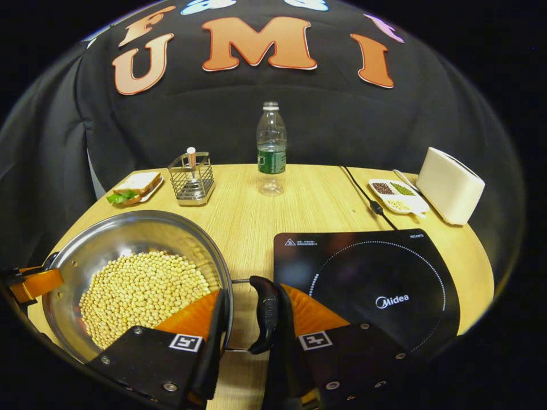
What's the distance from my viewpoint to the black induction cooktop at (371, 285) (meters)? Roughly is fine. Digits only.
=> 0.17
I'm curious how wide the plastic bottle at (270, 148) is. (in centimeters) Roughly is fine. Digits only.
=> 6
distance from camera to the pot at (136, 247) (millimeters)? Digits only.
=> 242
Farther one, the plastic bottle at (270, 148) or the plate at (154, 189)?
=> plate
